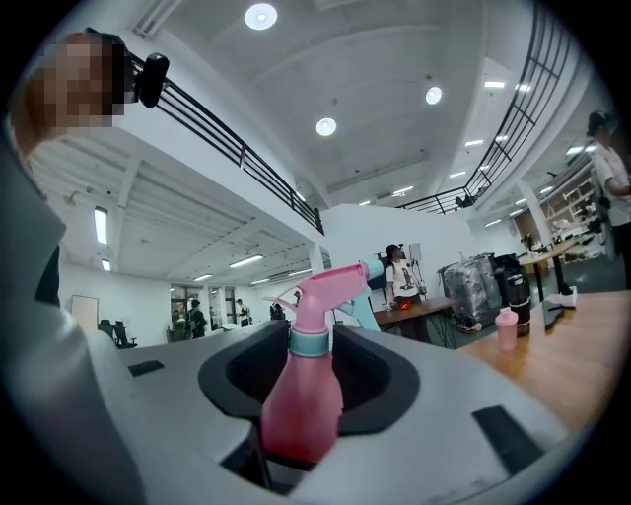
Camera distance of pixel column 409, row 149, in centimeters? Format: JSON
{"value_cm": 397.8}
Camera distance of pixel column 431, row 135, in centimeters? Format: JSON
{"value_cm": 333.4}
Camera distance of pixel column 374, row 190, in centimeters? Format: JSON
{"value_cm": 588.8}
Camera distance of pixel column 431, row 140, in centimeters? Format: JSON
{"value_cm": 349.9}
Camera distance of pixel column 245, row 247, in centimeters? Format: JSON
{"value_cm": 308.3}
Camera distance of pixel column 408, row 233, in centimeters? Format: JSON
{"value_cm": 306.0}
